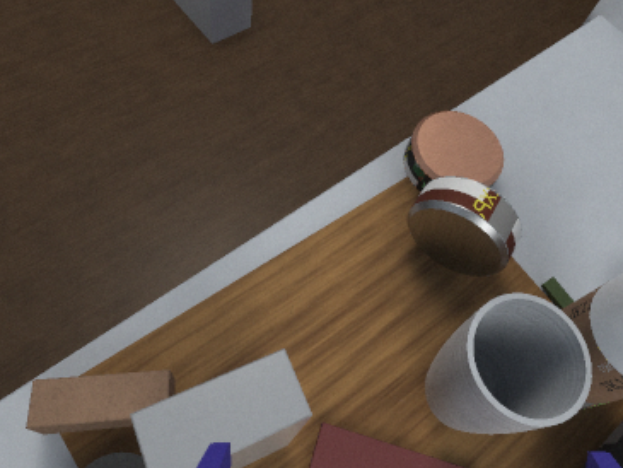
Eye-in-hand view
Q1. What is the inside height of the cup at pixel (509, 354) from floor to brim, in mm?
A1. ~107mm

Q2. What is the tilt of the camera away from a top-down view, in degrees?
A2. ~26°

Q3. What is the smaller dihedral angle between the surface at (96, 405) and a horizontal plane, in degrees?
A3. ~0°

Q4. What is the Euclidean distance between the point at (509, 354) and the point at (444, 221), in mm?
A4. ~106mm

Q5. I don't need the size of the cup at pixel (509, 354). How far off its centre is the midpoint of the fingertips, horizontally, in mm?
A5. ~125mm

